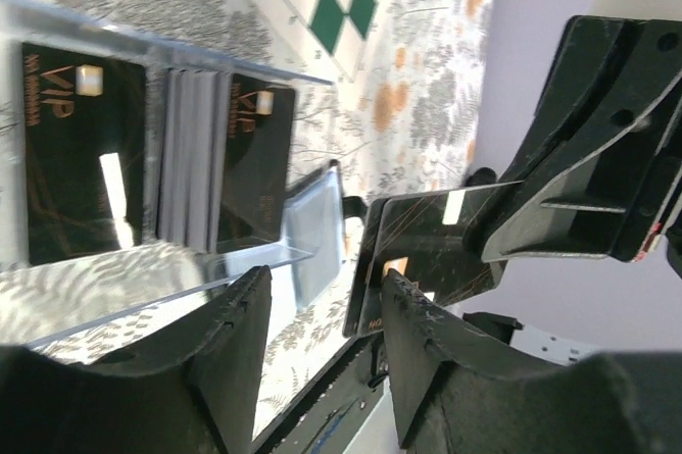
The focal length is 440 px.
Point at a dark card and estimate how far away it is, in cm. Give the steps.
Location: (84, 89)
Endpoints: (83, 54), (89, 254)
Size in pixels = √((89 − 83)² + (254 − 54)²) = 200 px
Actual size ≈ 8.4 cm
Depth = focal length × actual size ÷ size in pixels = 440 × 8.4 ÷ 200 = 18.5 cm
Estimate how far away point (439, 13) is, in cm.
49.4
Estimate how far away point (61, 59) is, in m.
0.17
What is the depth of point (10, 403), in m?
0.03
